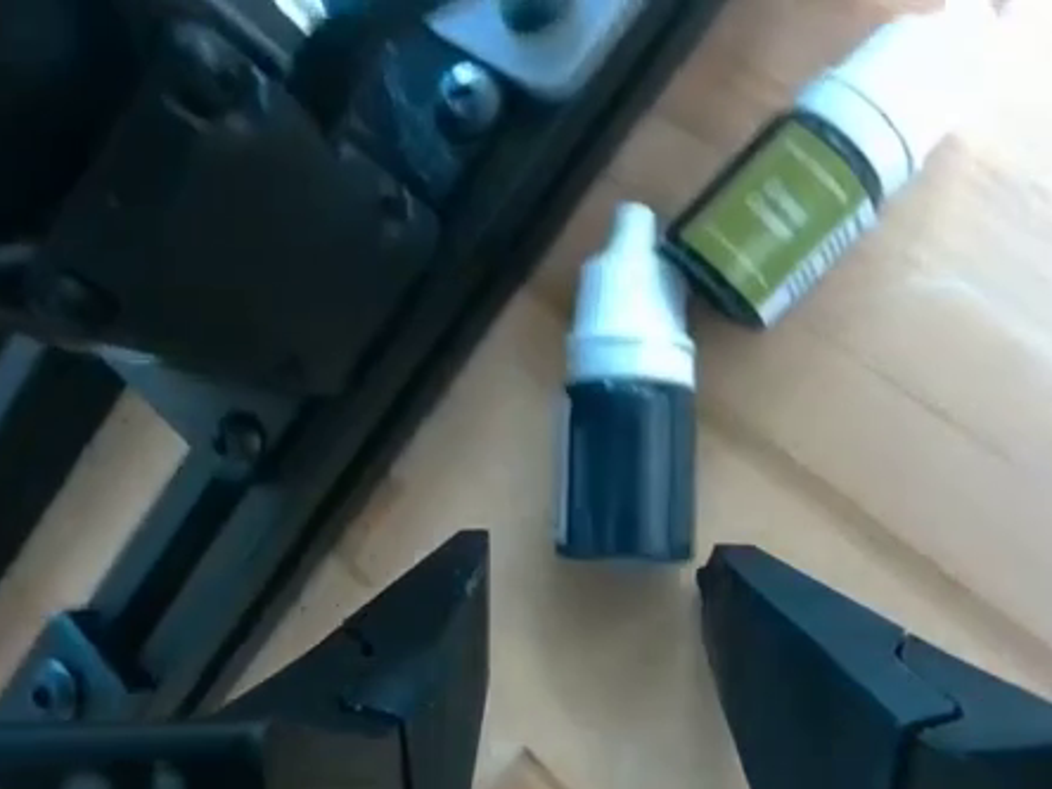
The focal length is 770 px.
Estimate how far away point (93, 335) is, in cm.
6.8
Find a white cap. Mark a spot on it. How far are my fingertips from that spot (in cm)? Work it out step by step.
Where the fingertips would meet: at (606, 570), depth ≈ 11.0 cm
White cap: at (631, 342), depth ≈ 10.1 cm
Forward = object depth - fingertip depth = 10.1 - 11.0 = -0.9 cm
Right of the fingertips ≈ 0.3 cm
Down from the fingertips ≈ -3.1 cm
Total distance = √(forward² + right² + down²) = √((-0.9)² + 0.3² + (-3.1)²) = 3.2 cm
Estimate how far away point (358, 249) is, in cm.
9.1
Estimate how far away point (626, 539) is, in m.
0.100
